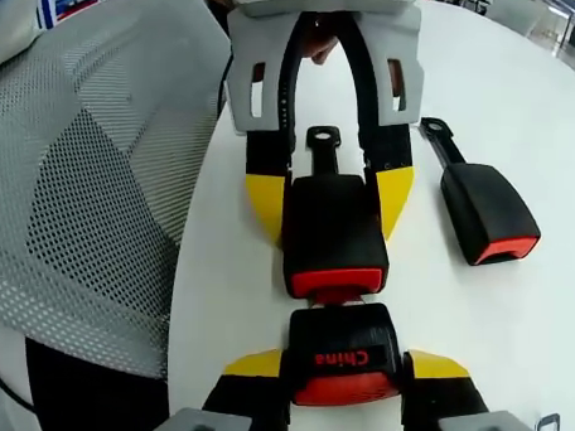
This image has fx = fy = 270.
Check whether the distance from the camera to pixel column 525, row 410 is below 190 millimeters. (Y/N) Y
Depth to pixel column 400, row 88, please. 11.4 centimeters
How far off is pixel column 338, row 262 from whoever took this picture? 11.9 centimeters
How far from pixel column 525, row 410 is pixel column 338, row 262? 14.8 centimeters
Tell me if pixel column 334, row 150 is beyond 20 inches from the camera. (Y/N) N
